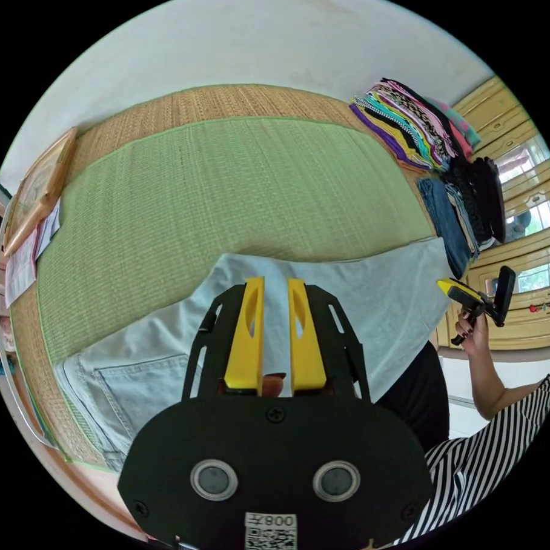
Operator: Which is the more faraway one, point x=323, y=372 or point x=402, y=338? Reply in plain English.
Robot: That would be point x=402, y=338.
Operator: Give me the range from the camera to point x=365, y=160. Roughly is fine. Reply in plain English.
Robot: Point x=365, y=160 sits about 44 centimetres away.
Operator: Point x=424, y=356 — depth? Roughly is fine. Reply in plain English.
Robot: I'd estimate 33 centimetres.
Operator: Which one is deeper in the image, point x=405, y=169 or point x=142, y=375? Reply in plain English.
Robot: Point x=405, y=169 sits farther back.
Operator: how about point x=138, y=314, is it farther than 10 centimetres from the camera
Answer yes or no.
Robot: yes
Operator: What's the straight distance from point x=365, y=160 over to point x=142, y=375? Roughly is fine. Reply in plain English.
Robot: Roughly 78 centimetres.
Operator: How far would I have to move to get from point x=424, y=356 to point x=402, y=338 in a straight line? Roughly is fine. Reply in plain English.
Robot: They're about 15 centimetres apart.
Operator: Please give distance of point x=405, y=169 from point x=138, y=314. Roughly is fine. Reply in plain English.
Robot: That's roughly 100 centimetres.
